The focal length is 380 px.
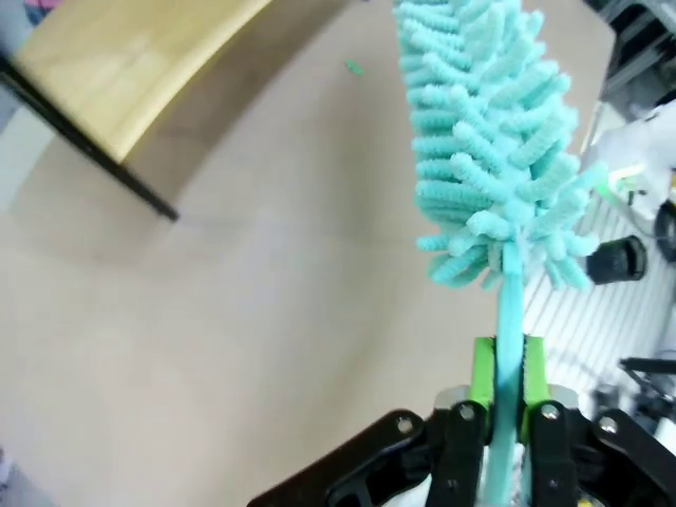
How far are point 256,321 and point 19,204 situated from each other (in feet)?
0.967

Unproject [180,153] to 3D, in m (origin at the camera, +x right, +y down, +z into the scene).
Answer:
(-0.181, -0.131, 0.377)

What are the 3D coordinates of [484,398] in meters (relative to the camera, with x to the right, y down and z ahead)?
(0.045, 0.041, 0.115)

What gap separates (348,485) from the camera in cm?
9.2

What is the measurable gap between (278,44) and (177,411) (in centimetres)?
46.6

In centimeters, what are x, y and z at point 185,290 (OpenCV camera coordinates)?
(-16.0, 1.8, 35.7)

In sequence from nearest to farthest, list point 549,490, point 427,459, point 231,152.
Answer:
point 549,490, point 427,459, point 231,152

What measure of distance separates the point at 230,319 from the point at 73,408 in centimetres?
19.0

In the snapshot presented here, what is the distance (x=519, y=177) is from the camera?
14.2 cm

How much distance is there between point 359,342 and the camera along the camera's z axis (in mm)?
424

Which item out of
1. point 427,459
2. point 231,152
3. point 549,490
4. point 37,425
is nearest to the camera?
point 549,490

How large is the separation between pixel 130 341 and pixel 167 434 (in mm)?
98

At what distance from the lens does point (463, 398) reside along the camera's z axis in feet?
0.383

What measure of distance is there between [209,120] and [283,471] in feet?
1.300

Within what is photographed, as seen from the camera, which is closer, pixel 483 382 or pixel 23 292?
pixel 483 382

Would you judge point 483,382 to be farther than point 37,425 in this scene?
No

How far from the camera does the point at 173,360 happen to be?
1.117 feet

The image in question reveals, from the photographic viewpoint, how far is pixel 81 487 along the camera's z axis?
27.2 cm

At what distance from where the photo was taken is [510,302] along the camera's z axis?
13.8 centimetres

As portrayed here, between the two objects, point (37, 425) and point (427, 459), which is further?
point (37, 425)

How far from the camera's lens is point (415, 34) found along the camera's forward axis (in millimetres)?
157

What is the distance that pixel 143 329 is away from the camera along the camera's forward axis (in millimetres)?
333

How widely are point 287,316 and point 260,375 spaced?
68 millimetres
